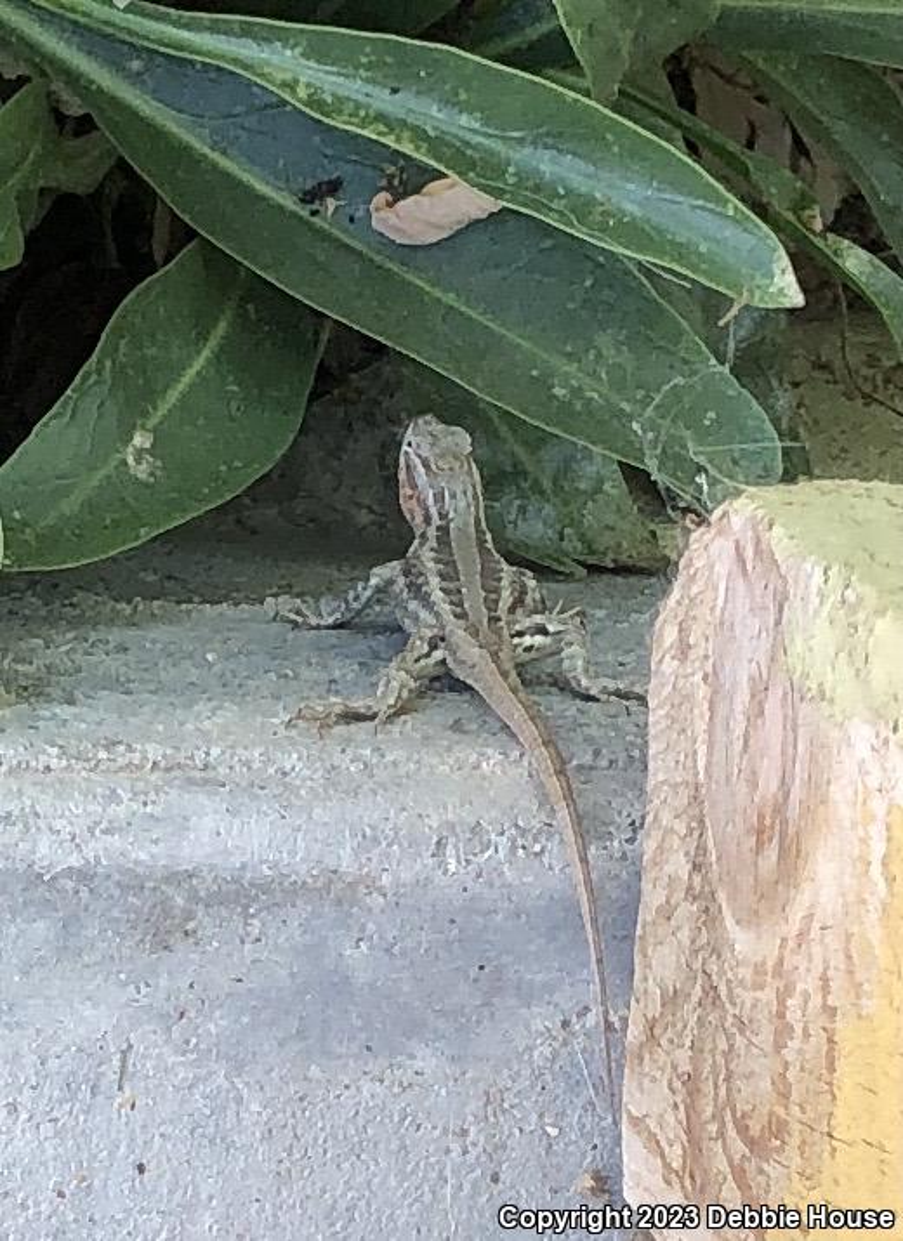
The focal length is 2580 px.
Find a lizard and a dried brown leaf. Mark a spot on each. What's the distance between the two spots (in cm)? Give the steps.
Lizard: pixel (474, 639), depth ≈ 42.8 cm
Dried brown leaf: pixel (429, 212), depth ≈ 41.5 cm
Gap in the image plane ≈ 6.9 cm
Depth gap = 42.8 - 41.5 = 1.3 cm
Total distance = √(gap in the image plane² + depth gap²) = √(6.9² + 1.3²) = 7.0 cm
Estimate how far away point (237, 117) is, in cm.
42.3
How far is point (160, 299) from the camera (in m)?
0.427
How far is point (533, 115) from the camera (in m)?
0.374
